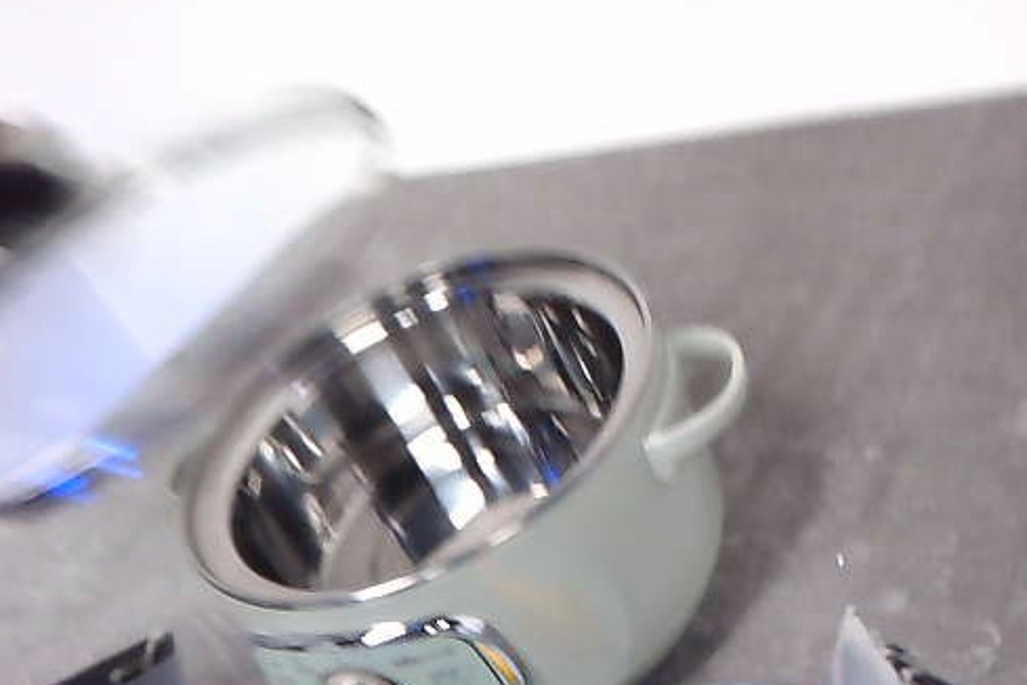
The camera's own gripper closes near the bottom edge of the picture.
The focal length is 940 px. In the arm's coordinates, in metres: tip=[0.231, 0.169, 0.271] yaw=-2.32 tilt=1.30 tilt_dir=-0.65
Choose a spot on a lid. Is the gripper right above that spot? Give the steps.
Lid: pixel (7, 379)
Where the gripper would land: below the picture
Gap right in the picture: about -0.170 m
Gap up in the picture: about 0.165 m
Picture right, in the arm's axes = (cos(yaw), sin(yaw)) = (cos(-2.32), sin(-2.32)) = (-0.681, -0.732)
Picture up, in the arm's axes = (-sin(yaw), cos(yaw)) = (0.732, -0.681)
Move = gap right * picture right + gap up * picture up = -0.170 * (-0.681, -0.732) + 0.165 * (0.732, -0.681) = (0.237, 0.012) m
Goal = tip + move = (0.231, 0.169) + (0.237, 0.012) = (0.468, 0.181) m
Distance to move = sqrt(0.237^2 + 0.012^2) = 0.237 m
Lined up (within 0.02 m)? 0.237 >= 0.02, so no
